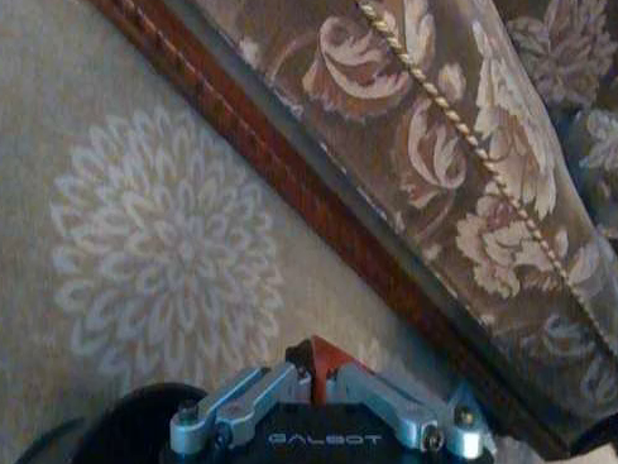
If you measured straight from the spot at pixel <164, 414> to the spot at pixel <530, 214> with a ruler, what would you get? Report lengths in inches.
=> 23.3 inches
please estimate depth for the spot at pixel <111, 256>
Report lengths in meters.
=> 0.639 meters
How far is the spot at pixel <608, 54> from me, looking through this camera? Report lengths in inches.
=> 44.0 inches
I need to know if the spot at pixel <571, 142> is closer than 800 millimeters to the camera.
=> no
